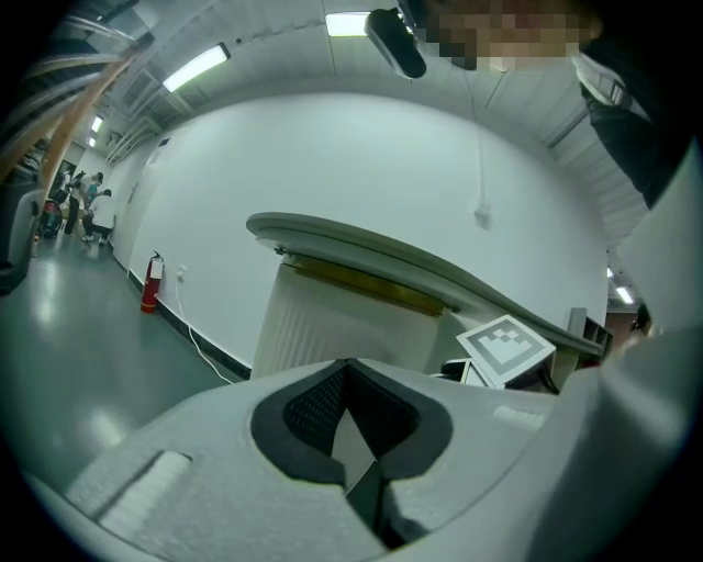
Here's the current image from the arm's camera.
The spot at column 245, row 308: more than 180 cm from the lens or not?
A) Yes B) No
B) No
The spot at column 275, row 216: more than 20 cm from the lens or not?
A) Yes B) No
B) No
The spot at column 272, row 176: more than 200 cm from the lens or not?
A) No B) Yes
A) No
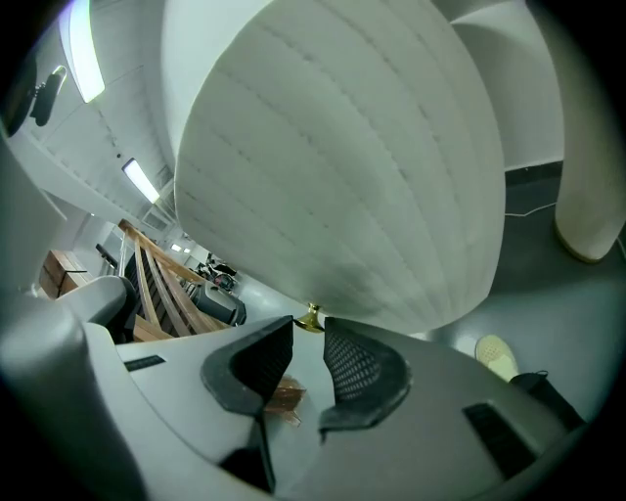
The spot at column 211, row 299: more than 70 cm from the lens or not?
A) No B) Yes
B) Yes
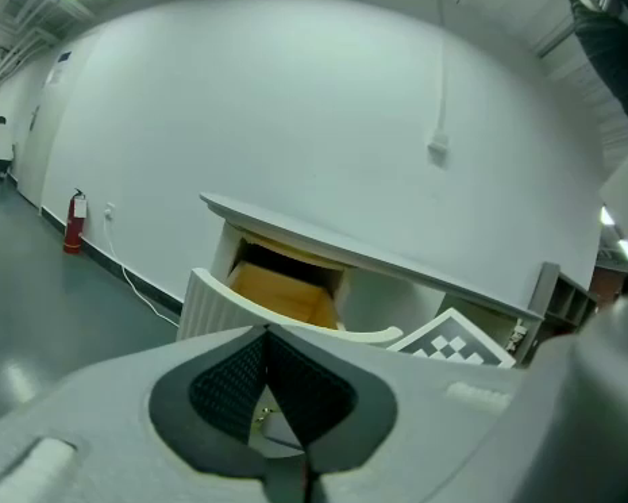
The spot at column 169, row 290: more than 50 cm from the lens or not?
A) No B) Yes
B) Yes
